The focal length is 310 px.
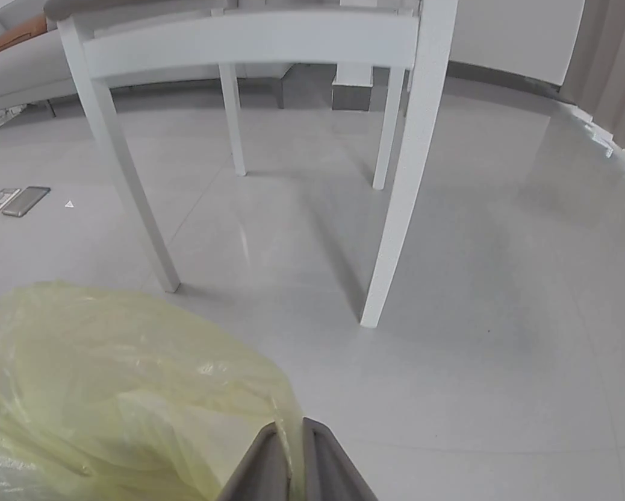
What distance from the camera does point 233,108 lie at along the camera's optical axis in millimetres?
636

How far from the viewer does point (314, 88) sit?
1.269m

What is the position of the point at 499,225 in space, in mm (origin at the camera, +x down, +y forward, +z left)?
(-57, 636, -411)

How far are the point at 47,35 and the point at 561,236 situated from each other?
202.1 cm

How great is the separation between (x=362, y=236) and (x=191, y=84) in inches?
52.51

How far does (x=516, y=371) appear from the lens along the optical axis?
0.399m

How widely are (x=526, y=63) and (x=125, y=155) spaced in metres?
1.955

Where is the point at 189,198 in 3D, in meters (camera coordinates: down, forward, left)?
(-0.122, 0.691, 0.283)

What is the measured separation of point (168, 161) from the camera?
82.5cm

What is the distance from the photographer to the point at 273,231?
1.996 ft

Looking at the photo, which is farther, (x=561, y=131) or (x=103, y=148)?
(x=561, y=131)

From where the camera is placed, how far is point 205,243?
583 millimetres

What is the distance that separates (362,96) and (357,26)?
0.912 m

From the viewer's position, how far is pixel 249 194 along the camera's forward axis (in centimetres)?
69.8

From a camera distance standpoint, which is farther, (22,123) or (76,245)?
(22,123)

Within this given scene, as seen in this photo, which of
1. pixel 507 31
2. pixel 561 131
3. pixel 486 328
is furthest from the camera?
pixel 507 31

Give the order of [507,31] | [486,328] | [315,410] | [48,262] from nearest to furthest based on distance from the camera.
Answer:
[315,410]
[486,328]
[48,262]
[507,31]

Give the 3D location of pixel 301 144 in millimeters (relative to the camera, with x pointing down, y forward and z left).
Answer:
(-304, 878, 28)

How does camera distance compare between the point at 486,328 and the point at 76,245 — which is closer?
the point at 486,328

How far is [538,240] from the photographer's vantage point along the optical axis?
60.5 centimetres

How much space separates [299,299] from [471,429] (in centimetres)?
31.0

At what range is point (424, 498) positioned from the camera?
288mm

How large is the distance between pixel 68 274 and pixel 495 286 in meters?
0.814
